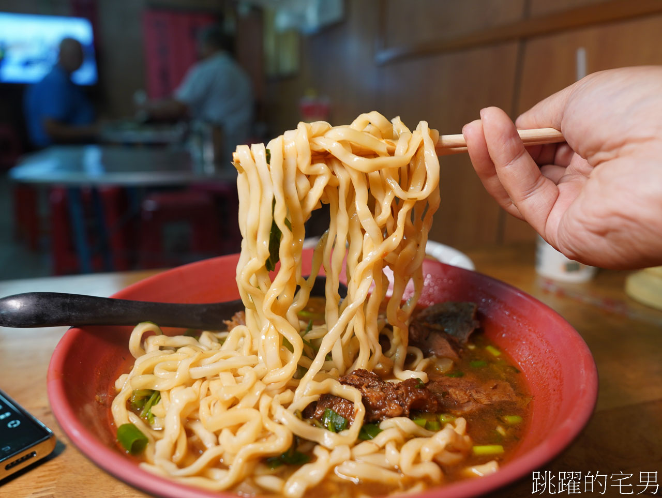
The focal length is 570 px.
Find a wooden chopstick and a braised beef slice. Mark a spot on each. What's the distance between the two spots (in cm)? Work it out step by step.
Wooden chopstick: at (460, 141), depth ≈ 23.6 cm
Braised beef slice: at (378, 397), depth ≈ 21.7 cm
Difference across the image ≈ 10.7 cm
Depth difference = 23.6 - 21.7 = 1.9 cm
Distance = sqrt(difference across the image^2 + depth difference^2) = sqrt(10.7^2 + 1.9^2) = 10.9 cm
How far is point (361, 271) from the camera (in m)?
0.23
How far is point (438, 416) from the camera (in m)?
0.22
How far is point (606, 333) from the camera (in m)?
0.29
